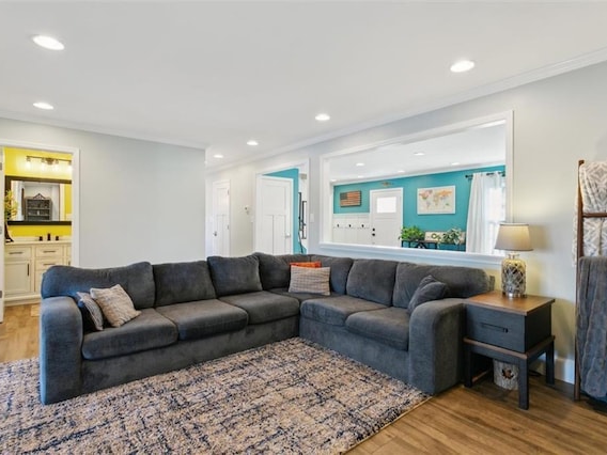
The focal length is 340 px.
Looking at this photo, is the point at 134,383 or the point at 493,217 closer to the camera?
the point at 134,383

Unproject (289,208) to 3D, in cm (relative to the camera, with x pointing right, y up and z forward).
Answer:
(-31, 40, 723)

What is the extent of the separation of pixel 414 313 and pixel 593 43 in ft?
7.61

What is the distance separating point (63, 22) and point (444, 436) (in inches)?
138

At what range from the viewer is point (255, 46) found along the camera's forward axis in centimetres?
246

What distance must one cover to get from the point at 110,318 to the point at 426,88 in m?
3.41

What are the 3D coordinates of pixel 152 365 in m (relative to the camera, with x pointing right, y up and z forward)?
(-1.22, -1.11, 2.73)

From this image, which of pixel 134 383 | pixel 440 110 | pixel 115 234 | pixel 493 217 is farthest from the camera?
pixel 493 217

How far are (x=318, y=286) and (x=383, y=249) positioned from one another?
0.96 m

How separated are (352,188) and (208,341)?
7601 mm

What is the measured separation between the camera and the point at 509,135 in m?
3.10

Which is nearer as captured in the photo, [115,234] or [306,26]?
[306,26]

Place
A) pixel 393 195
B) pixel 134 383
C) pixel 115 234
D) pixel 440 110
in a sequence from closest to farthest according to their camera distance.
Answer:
pixel 134 383
pixel 440 110
pixel 115 234
pixel 393 195

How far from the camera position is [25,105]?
3742 millimetres

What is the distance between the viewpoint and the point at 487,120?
324 centimetres

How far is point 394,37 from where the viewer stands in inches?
92.9

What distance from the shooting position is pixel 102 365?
2.50 meters

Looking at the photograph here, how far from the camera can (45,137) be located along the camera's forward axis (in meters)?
4.29

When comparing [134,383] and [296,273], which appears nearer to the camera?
[134,383]

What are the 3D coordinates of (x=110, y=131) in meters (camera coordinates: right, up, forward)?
(-2.69, 1.33, 4.72)

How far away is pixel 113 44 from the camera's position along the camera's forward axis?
7.96 ft

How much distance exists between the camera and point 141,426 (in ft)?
6.80

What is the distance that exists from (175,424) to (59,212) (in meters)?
5.17
